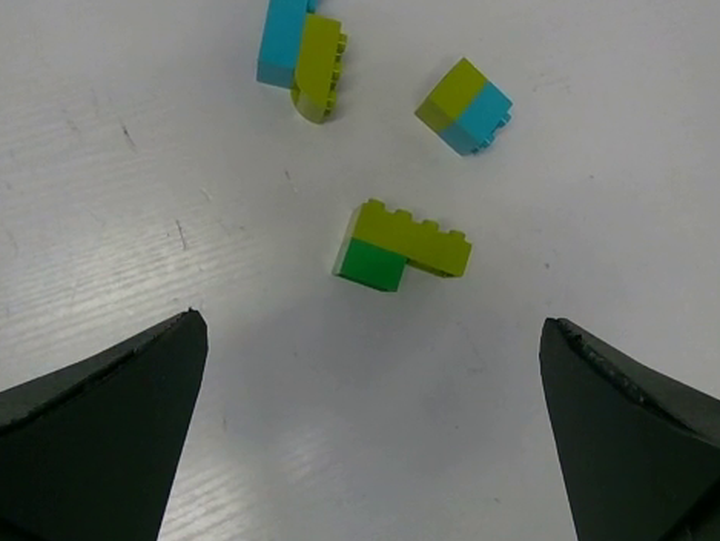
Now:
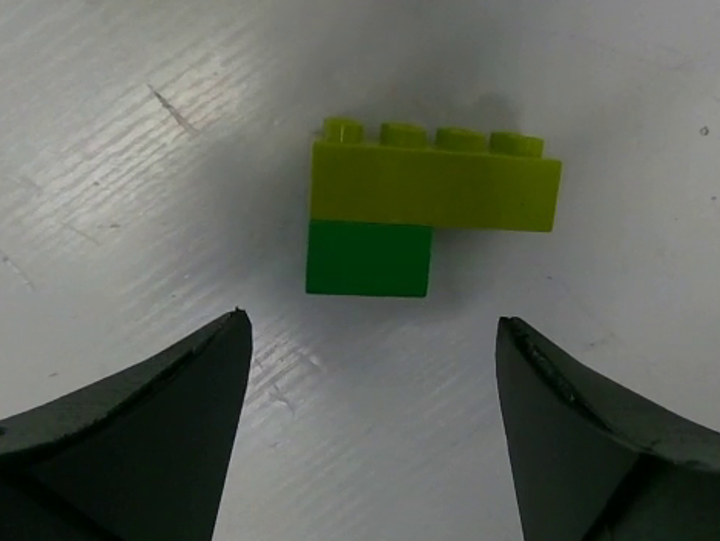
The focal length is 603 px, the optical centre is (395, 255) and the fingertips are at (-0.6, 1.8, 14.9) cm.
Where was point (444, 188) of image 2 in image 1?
[417, 240]
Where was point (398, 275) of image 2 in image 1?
[385, 277]
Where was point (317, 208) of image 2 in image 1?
[356, 231]
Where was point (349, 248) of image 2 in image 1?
[366, 256]
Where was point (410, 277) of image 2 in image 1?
[390, 280]
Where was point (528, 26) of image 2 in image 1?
[466, 190]
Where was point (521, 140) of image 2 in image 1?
[455, 231]
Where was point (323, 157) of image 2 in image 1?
[366, 210]
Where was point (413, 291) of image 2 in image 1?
[390, 288]
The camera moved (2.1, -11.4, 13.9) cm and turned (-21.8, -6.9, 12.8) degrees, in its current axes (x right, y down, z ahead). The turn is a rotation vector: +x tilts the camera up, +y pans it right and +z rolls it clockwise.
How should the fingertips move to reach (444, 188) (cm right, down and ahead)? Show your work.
Same point in image 1: (417, 240)
Lens distortion: small
With the camera's turn undone = (417, 240) rotated by (21.8, 6.9, -12.8) degrees = (464, -18)
Disparity in y = -18 - 188 = -206 px
Pixels from centre = -18 - 255 = -273 px
Depth = (focal length · move down - pixels from centre · move ahead) / disparity = (603 · (-11.4) - (-273) · 13.9) / (-206) = (-6874.2 - (-3794.7)) / (-206) = -3079.5 / (-206) = 14.9 cm
Right of the camera = (x - centre x) · depth / focal length = (444 - 395) · 14.9 / 603 = 1.2 cm
Down from the camera = (y - centre y) · depth / focal length = (188 - 255) · 14.9 / 603 = -1.7 cm
From the fingertips = (right, down, depth) - fingertips = (1.2, -1.7, 14.9) - (-0.6, 1.8, 14.9) = (1.8, -3.5, 0.0) cm
Between the fingers? no
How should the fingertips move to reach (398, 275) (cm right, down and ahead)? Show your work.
Same point in image 1: (385, 277)
Lens distortion: small
With the camera's turn undone = (385, 277) rotated by (21.8, 6.9, -12.8) degrees = (438, 33)
Disparity in y = 33 - 275 = -242 px
Pixels from centre = 33 - 255 = -222 px
Depth = (focal length · move down - pixels from centre · move ahead) / disparity = (603 · (-11.4) - (-222) · 13.9) / (-242) = (-6874.2 - (-3085.8)) / (-242) = -3788.4 / (-242) = 15.7 cm
Right of the camera = (x - centre x) · depth / focal length = (398 - 395) · 15.7 / 603 = 0.1 cm
Down from the camera = (y - centre y) · depth / focal length = (275 - 255) · 15.7 / 603 = 0.5 cm
From the fingertips = (right, down, depth) - fingertips = (0.1, 0.5, 15.7) - (-0.6, 1.8, 14.9) = (0.7, -1.3, 0.8) cm
Between the fingers? maybe
